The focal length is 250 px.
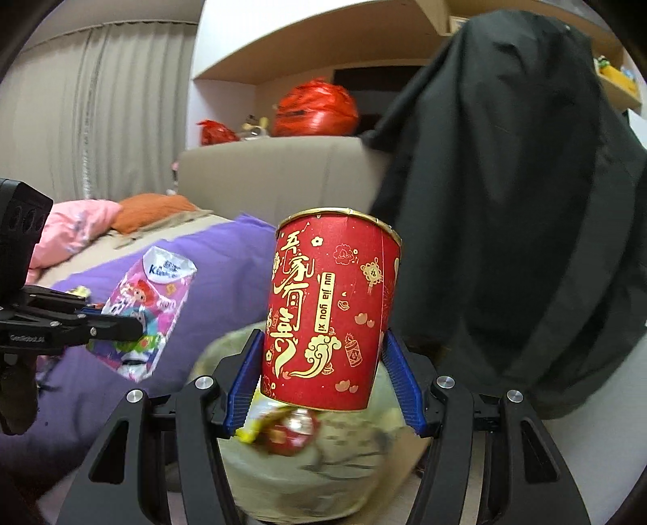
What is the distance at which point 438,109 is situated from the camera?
312mm

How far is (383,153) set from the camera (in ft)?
1.824

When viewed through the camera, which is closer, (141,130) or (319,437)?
(319,437)

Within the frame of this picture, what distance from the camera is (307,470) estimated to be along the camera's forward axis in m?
0.153

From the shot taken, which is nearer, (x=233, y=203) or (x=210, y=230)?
(x=210, y=230)

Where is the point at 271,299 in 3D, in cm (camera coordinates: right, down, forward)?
(-2.4, 1.3, 11.2)

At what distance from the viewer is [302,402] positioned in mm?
88

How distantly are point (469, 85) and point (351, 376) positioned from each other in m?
0.426

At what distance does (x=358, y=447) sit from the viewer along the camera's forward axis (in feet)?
0.592

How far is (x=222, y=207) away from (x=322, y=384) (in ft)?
3.678

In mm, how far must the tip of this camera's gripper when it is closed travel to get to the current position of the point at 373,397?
151

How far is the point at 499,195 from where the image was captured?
26.2cm

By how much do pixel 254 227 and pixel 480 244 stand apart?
0.720 metres

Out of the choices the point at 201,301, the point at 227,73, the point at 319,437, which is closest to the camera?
the point at 319,437

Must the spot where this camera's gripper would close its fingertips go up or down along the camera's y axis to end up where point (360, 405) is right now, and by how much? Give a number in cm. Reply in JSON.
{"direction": "down", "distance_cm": 2.2}

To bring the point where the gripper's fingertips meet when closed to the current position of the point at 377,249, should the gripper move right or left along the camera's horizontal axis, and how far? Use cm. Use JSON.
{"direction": "right", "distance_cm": 2.2}

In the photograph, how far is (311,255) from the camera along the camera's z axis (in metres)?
0.105

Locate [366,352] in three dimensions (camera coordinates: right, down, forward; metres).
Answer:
(0.017, 0.034, 0.099)

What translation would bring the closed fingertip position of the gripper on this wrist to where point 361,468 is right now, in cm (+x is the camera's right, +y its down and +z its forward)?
(3.0, 13.0, 3.1)

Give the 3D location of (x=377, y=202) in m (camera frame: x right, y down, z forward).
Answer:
(0.112, -0.143, 0.500)

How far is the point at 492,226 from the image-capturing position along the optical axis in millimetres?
284

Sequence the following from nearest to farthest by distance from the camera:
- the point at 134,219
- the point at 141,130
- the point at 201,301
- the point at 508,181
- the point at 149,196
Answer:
the point at 508,181, the point at 201,301, the point at 134,219, the point at 149,196, the point at 141,130

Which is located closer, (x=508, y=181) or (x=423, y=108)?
(x=508, y=181)

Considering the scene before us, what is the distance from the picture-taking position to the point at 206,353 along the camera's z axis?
25.2cm

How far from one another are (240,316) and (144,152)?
7.225ft

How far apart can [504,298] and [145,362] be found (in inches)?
14.93

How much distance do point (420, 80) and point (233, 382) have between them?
1.816ft
